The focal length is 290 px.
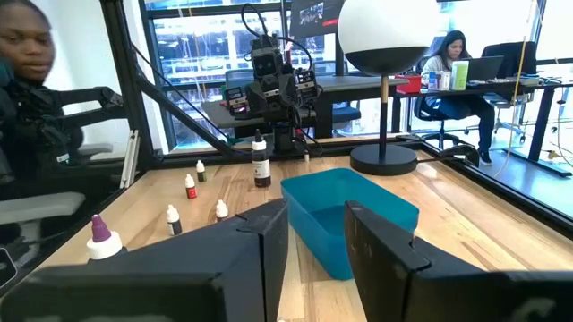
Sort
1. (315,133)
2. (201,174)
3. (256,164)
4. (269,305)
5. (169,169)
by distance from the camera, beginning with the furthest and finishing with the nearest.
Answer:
(315,133)
(169,169)
(201,174)
(256,164)
(269,305)

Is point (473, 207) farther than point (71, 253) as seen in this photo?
Yes

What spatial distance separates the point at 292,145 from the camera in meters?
0.767

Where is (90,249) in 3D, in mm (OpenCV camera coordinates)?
(-186, 80, 267)

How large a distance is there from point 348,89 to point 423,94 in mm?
1538

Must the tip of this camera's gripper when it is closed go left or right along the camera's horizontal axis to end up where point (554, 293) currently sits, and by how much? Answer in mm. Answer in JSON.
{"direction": "right", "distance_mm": 22}

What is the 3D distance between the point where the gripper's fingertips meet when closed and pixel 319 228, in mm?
232

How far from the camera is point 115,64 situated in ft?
2.177

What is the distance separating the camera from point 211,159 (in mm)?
755

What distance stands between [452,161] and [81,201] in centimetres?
79.2

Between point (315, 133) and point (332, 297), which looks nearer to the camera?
point (332, 297)

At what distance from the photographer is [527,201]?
45.4 centimetres

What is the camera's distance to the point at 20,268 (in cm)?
38.4

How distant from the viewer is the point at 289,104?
1.868 feet

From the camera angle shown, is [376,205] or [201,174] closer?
[376,205]

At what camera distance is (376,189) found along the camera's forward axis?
0.423m

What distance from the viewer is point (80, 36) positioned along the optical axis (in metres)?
2.317

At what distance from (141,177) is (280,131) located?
36.0cm

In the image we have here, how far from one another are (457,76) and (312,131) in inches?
72.35

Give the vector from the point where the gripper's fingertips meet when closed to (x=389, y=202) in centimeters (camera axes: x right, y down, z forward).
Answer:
(12.1, 3.6, 28.7)

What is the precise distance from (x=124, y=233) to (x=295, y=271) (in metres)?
0.293

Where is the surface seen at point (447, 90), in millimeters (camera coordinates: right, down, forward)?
(1239, -575, 2320)

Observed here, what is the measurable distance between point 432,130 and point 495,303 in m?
3.841

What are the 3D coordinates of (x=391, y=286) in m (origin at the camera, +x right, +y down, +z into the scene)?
(0.023, 0.029, 0.067)

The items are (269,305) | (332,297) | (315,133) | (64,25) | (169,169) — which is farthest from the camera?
(64,25)

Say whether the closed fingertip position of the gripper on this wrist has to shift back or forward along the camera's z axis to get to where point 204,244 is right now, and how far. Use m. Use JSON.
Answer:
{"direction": "back", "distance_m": 0.050}

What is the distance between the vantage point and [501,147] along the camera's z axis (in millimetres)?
3234
